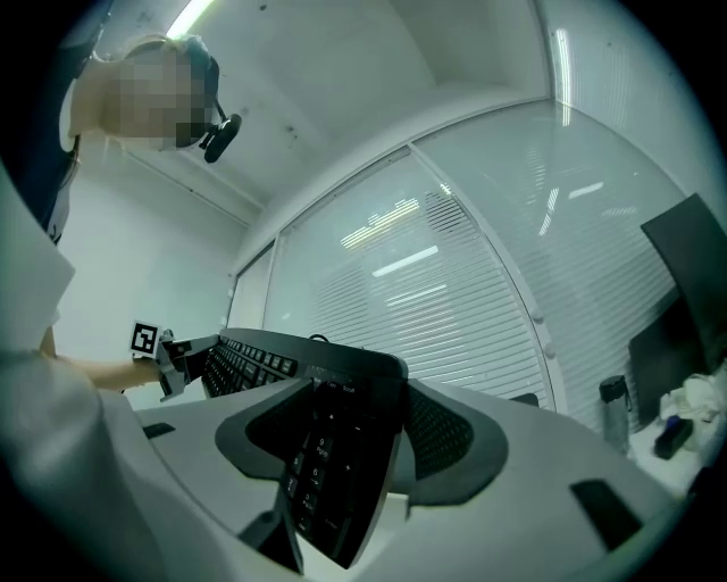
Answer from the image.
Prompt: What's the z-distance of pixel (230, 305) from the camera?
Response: Its depth is about 170.2 cm.

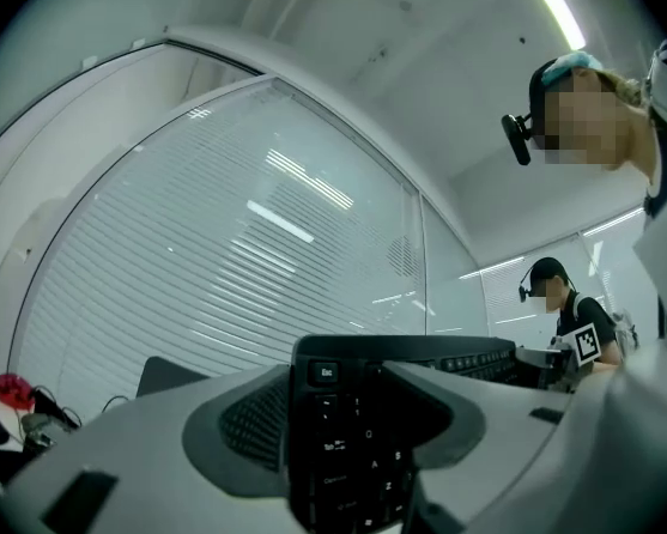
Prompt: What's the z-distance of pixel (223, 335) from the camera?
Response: Its depth is about 34.1 cm.

